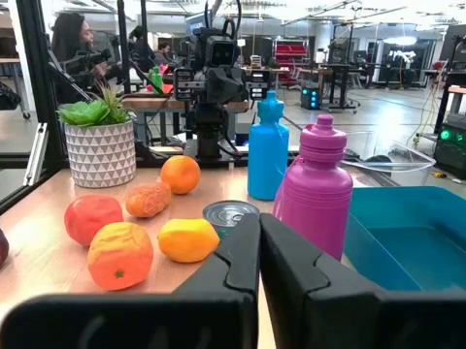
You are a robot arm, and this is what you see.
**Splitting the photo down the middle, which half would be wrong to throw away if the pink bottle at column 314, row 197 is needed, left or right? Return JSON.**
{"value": "right"}

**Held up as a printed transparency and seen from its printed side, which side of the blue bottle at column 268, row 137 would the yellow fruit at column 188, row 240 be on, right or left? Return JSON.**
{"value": "left"}

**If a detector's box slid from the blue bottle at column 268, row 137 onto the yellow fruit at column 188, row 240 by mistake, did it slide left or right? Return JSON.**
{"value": "left"}

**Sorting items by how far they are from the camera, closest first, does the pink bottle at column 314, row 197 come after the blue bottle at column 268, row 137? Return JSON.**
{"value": "no"}

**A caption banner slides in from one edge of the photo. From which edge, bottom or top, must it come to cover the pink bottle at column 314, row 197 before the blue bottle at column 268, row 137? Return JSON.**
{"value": "bottom"}

